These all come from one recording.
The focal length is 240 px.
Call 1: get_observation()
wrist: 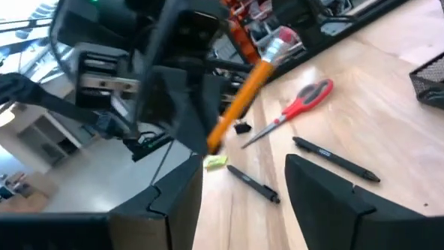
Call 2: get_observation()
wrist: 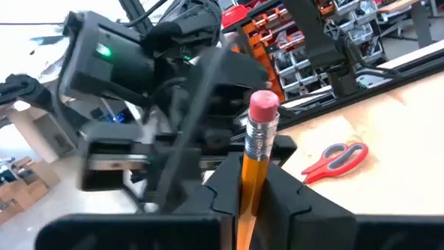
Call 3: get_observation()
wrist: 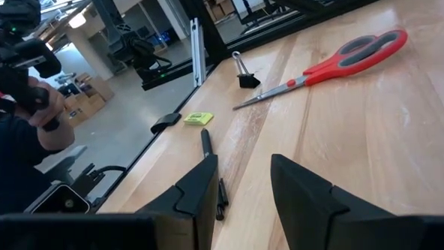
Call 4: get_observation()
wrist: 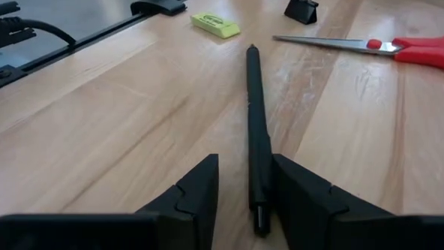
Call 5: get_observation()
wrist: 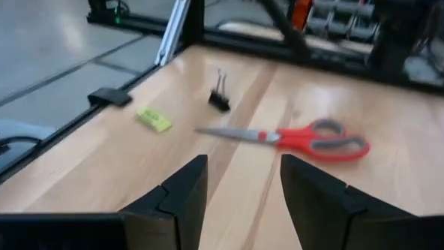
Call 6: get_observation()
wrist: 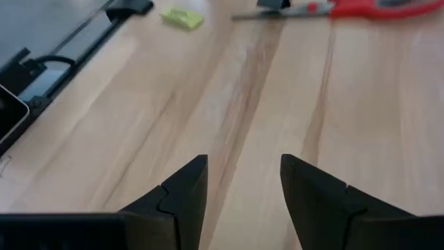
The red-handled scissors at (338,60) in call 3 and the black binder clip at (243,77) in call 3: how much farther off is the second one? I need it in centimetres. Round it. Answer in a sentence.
The additional distance from the camera to the black binder clip at (243,77) in call 3, beyond the red-handled scissors at (338,60) in call 3, is 9 centimeters.
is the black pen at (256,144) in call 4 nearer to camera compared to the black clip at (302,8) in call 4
yes
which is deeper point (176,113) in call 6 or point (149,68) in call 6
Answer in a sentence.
Depth comparison of point (176,113) in call 6 and point (149,68) in call 6: the farther is point (149,68) in call 6.
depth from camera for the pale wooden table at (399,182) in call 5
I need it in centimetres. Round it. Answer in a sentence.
Relative to the camera, the pale wooden table at (399,182) in call 5 sits at a depth of 25 centimeters.
